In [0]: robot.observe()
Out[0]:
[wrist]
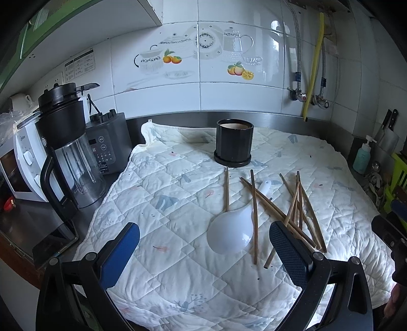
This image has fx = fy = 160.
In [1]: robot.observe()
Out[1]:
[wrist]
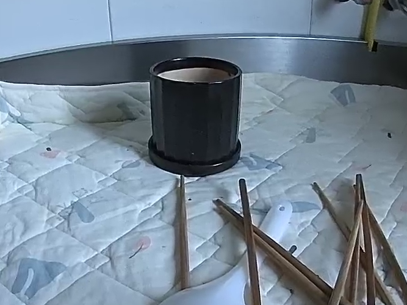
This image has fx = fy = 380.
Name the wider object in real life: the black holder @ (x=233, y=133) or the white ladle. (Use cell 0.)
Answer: The black holder.
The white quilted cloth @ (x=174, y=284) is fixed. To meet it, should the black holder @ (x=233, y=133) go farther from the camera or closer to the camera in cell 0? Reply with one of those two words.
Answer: Closer.
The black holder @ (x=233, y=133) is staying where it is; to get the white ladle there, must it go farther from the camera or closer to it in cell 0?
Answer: Farther.
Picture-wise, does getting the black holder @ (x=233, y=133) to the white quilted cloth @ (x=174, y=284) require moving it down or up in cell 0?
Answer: Down.
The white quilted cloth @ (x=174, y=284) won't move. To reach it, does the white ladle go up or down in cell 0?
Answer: Down.
